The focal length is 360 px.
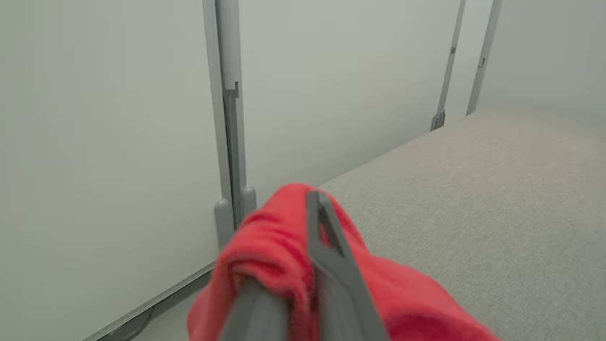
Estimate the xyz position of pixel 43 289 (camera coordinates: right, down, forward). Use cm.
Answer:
(-43.7, 19.9, 58.6)

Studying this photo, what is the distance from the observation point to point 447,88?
1534mm

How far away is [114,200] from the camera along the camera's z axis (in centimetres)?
63.3

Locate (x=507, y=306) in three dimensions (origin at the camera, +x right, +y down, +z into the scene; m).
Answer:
(0.240, 0.159, 0.400)

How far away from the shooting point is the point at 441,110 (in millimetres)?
1586

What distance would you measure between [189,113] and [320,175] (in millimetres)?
492

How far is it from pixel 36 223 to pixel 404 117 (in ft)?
3.836

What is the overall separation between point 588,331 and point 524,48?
118.8 cm

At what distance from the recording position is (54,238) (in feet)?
1.891

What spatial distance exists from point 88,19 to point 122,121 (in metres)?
0.160

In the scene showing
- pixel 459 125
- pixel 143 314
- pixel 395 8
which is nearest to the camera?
pixel 143 314

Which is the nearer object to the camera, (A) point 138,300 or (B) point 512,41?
(A) point 138,300

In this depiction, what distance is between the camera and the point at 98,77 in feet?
1.808

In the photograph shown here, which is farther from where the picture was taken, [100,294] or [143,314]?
[143,314]

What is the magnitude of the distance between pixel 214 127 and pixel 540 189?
631 millimetres

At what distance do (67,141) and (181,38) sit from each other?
0.254m

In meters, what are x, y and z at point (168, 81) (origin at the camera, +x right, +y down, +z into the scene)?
(-0.239, -0.158, 0.637)

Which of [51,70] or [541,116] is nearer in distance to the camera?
[51,70]

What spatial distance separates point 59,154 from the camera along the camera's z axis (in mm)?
543

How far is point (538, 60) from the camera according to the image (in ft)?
4.051

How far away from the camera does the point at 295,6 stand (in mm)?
783

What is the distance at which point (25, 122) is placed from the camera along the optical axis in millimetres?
499

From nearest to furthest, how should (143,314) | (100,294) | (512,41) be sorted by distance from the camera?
(100,294), (143,314), (512,41)
